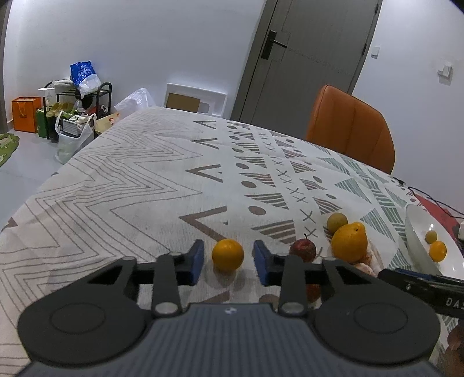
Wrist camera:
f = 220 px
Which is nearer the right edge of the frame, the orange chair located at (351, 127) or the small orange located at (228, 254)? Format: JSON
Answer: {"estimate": "the orange chair"}
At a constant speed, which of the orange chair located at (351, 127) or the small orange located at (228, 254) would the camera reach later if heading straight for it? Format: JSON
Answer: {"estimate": "the orange chair"}
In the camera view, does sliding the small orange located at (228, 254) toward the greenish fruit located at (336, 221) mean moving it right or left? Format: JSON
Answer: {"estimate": "right"}
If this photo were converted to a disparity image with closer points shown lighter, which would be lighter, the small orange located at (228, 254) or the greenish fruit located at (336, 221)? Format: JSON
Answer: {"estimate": "the small orange"}
